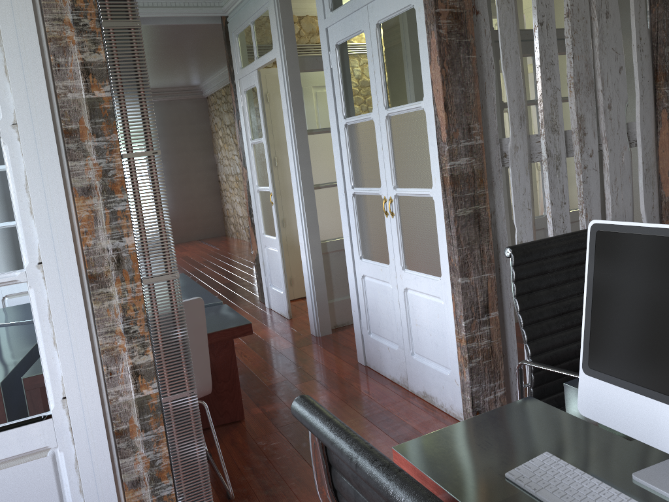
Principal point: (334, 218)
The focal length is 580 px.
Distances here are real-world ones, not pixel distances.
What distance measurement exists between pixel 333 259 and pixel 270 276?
0.98 meters

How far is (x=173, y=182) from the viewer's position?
11.3 m

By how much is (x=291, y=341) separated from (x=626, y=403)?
3.55 meters

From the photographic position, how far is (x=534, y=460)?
119 centimetres

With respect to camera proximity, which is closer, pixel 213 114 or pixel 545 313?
pixel 545 313

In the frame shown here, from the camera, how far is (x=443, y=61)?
219 cm

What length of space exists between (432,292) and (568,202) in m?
0.81

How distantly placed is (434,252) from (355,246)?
860 millimetres

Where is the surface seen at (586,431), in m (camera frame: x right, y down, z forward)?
(0.57, 0.48, 1.31)

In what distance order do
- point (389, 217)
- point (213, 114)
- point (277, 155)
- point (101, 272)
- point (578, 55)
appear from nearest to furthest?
point (101, 272), point (578, 55), point (389, 217), point (277, 155), point (213, 114)

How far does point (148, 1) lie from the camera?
5005mm

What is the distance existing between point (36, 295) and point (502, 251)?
174cm

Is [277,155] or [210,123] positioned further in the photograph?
[210,123]

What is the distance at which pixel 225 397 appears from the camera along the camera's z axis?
3193 millimetres

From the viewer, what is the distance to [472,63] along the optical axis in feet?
7.36

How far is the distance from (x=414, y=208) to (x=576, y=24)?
1.14 metres

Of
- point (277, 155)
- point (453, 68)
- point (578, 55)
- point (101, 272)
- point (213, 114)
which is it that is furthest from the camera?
point (213, 114)

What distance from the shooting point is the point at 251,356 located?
168 inches

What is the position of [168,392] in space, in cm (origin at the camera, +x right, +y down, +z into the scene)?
(-54, 57, 189)

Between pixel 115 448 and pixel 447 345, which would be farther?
pixel 447 345

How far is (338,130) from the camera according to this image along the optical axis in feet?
12.0

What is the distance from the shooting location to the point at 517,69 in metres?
2.40

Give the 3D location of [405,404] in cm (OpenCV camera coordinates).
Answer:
(39, 103, 319)
